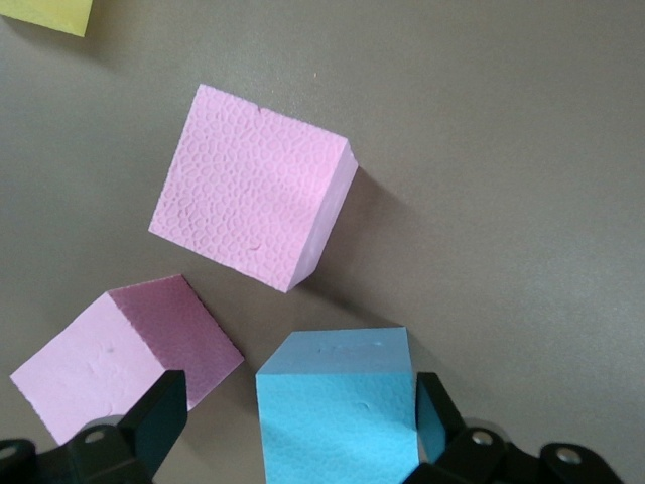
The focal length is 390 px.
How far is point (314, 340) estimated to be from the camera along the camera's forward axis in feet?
0.62

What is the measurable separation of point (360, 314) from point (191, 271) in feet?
0.32

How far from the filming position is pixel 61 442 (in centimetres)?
16.6

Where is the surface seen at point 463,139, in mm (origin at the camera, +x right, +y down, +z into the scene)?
(67, -52, 189)

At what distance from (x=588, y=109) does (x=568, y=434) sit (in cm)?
15.5

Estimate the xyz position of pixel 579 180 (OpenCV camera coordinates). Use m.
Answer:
(0.119, -0.031, 0.182)

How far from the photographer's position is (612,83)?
177 millimetres

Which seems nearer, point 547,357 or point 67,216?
point 547,357

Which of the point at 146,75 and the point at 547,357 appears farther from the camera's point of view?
the point at 146,75

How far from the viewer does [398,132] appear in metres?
0.19

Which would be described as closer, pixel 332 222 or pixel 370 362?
pixel 370 362

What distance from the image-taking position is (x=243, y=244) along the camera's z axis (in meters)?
0.15

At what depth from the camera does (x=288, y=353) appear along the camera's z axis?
0.17m

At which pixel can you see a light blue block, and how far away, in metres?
(338, 404), 0.141 metres

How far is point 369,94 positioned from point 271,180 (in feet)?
0.28

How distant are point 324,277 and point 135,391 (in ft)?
0.33

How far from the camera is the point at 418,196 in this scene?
0.637ft

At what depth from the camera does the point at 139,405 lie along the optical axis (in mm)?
121
